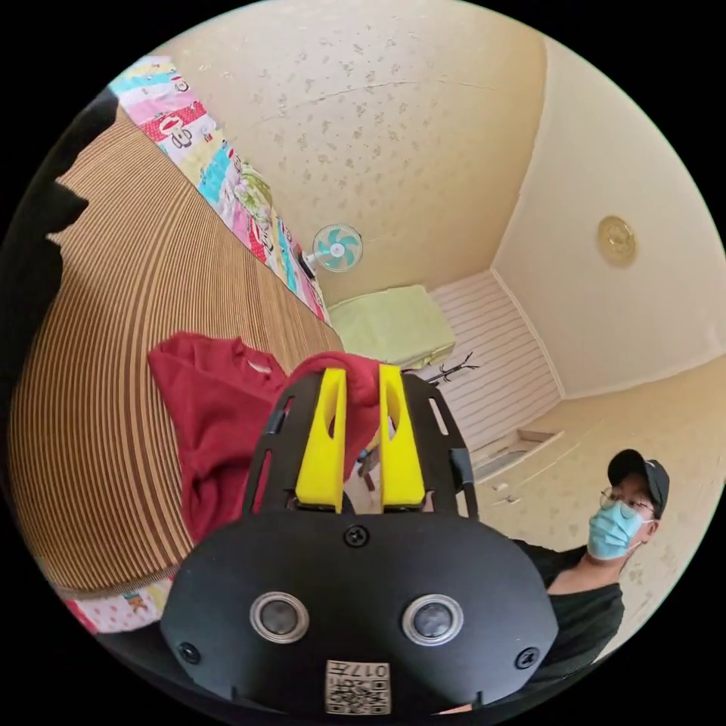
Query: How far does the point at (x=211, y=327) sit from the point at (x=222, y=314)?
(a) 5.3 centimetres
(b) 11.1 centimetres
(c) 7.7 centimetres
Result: c
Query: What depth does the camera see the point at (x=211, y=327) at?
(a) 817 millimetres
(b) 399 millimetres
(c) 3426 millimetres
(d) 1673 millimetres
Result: b
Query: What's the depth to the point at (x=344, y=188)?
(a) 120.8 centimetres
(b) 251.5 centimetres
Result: a
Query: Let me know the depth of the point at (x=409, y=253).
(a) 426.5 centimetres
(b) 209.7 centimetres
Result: b
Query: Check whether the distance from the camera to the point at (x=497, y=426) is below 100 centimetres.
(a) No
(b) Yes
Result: a
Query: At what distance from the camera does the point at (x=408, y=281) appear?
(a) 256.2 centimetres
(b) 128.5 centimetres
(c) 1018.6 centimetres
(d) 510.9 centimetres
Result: a
